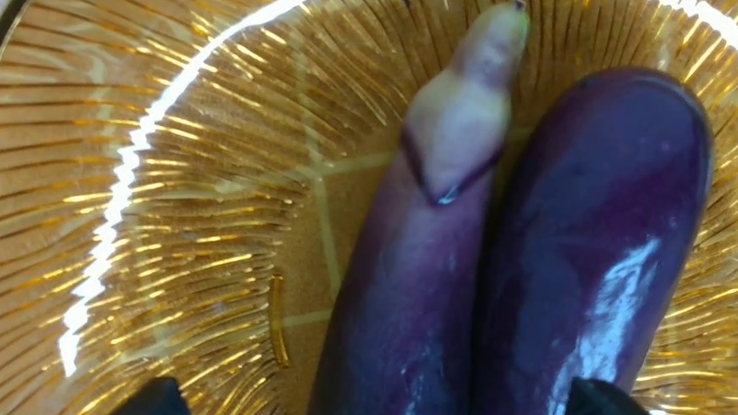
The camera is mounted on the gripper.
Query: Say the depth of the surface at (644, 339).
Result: Around 6.8 inches.
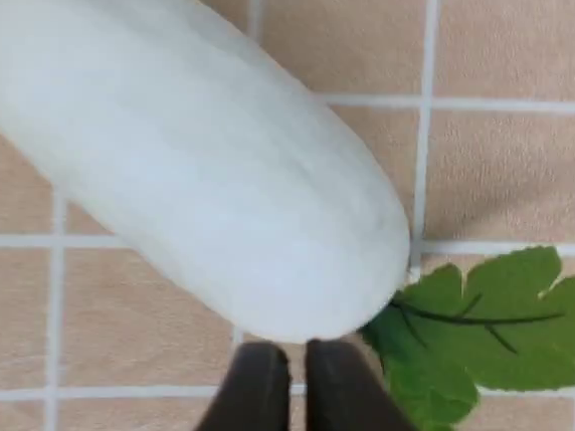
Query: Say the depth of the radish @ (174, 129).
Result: Around 7.3 inches.
